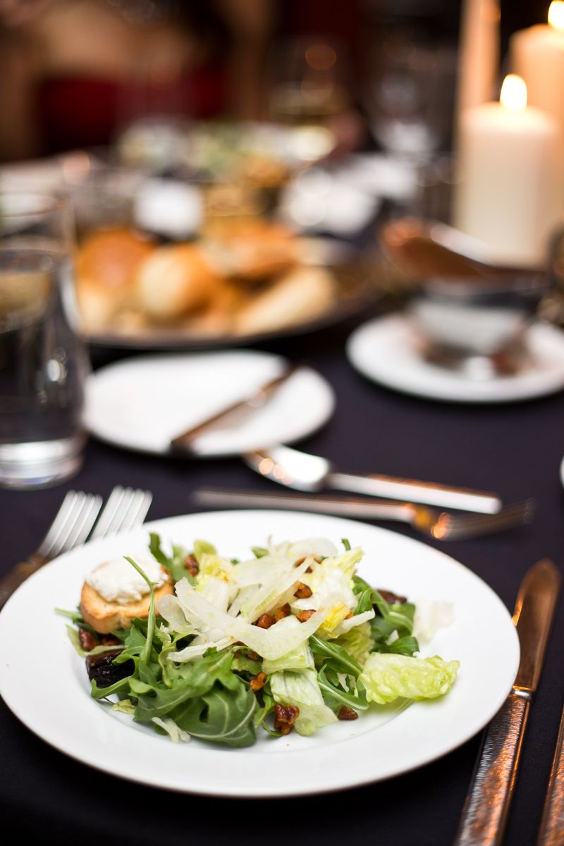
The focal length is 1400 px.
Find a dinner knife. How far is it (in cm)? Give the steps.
Pixel: (230, 413)
Edges: (170, 450), (296, 369)
Apparent size = √((296 − 170)² + (450 − 369)²) = 150 px
Actual size ≈ 9.9 cm
Depth = focal length × actual size ÷ apparent size = 1400 × 9.9 ÷ 150 = 92.4 cm
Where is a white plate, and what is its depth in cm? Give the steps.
Pixel: (199, 397)
Edges: (87, 402), (334, 400)
Apparent size = √((334 − 87)² + (402 − 400)²) = 247 px
Actual size ≈ 16.9 cm
Depth = focal length × actual size ÷ apparent size = 1400 × 16.9 ÷ 247 = 95.8 cm
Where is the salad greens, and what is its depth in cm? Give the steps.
Pixel: (261, 644)
Edges: (81, 651), (457, 661)
Apparent size = √((457 − 81)² + (661 − 651)²) = 376 px
Actual size ≈ 17.7 cm
Depth = focal length × actual size ÷ apparent size = 1400 × 17.7 ÷ 376 = 65.9 cm
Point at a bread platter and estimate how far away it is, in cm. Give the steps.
Pixel: (216, 287)
Edges: (77, 292), (371, 280)
Apparent size = √((371 − 77)² + (292 − 280)²) = 294 px
Actual size ≈ 23.1 cm
Depth = focal length × actual size ÷ apparent size = 1400 × 23.1 ÷ 294 = 110.0 cm
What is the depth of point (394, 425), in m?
0.948
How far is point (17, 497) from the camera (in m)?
0.849
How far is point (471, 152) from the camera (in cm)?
119.4
